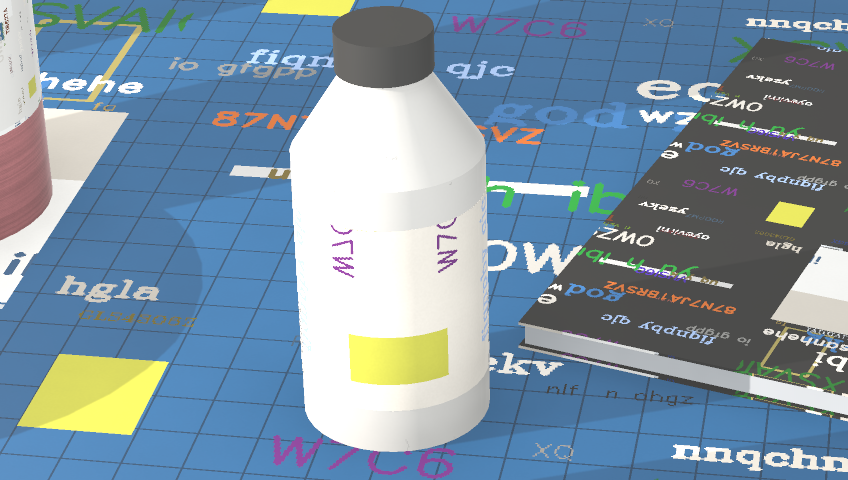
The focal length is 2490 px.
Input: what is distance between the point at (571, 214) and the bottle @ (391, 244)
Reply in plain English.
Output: Approximately 17.9 centimeters.
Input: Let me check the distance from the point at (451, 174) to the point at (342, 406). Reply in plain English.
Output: Somewhere around 8.6 centimeters.
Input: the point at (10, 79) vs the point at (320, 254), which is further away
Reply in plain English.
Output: It's the point at (10, 79).
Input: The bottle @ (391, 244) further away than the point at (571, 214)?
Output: No
